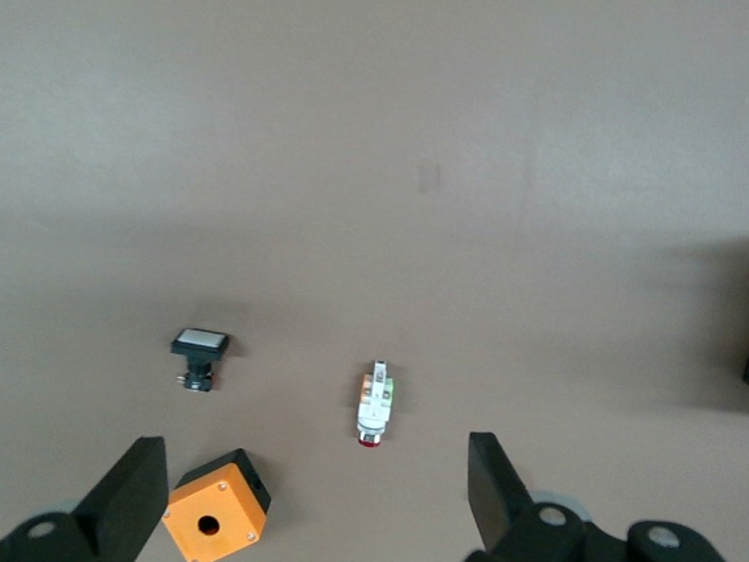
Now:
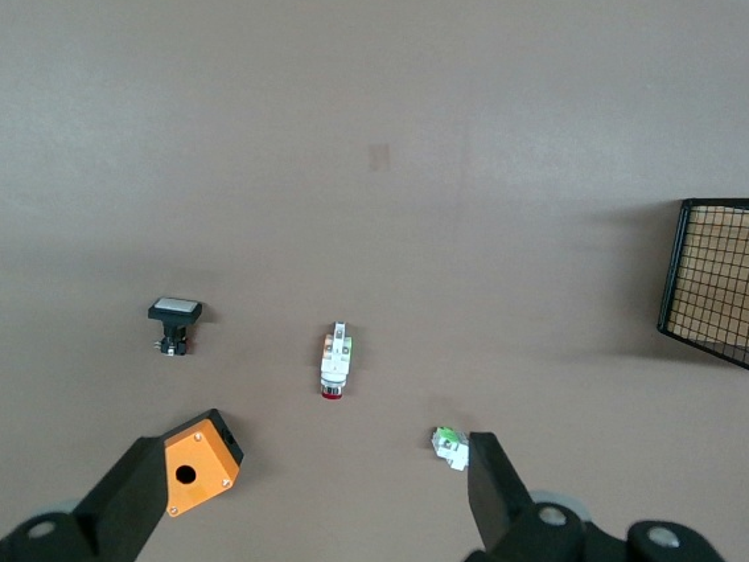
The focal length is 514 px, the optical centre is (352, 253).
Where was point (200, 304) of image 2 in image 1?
[227, 337]
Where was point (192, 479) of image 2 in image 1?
[215, 530]
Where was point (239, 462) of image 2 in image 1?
[266, 509]
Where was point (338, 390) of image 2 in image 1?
[377, 438]
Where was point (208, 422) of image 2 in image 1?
[233, 467]
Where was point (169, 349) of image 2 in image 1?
[193, 385]
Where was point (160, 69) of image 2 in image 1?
[187, 77]
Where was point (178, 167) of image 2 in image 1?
[206, 186]
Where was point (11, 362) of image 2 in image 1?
[25, 392]
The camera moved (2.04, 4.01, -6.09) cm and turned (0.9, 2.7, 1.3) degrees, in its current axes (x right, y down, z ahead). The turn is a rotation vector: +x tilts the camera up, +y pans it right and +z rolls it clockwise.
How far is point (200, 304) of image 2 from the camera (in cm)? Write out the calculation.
Same point in image 1: (227, 337)
Lens distortion: small
With the camera's turn undone = (227, 337) rotated by (-0.9, -2.7, -1.3) degrees = (203, 350)
Shift in y = 350 - 304 = 46 px
Pixels from centre = 350 - 253 = 97 px
Depth = (focal length * move down - pixels from centre * move ahead) / shift = (514 * 4.01 - 97 * (-6.09)) / 46 = (2061.14 - (-590.73)) / 46 = 2651.87 / 46 = 57.6 cm
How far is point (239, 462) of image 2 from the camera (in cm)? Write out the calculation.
Same point in image 1: (266, 509)
Lens distortion: small
With the camera's turn undone = (266, 509) rotated by (-0.9, -2.7, -1.3) degrees = (246, 524)
Shift in y = 524 - 462 = 62 px
Pixels from centre = 524 - 253 = 271 px
Depth = (focal length * move down - pixels from centre * move ahead) / shift = (514 * 4.01 - 271 * (-6.09)) / 62 = (2061.14 - (-1650.39)) / 62 = 3711.53 / 62 = 59.9 cm
